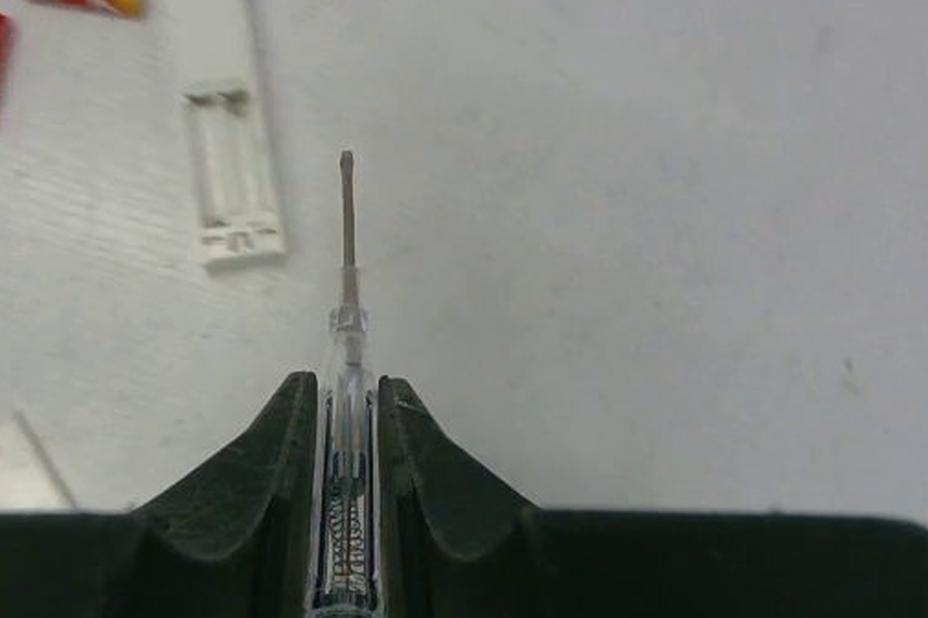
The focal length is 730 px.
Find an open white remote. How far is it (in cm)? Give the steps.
Position in the image: (212, 65)
Opposite edges: (176, 65), (254, 52)
Apparent span = √((254 - 176)² + (65 - 52)²) = 79 px
True span ≈ 2.7 cm
Distance = focal length · true span / apparent span = 730 · 2.7 / 79 = 24.9 cm
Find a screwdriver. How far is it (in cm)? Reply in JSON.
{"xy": [348, 346], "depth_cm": 15.0}
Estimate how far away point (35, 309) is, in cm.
25.8
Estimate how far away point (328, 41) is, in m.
0.28
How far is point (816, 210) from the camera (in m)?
0.30
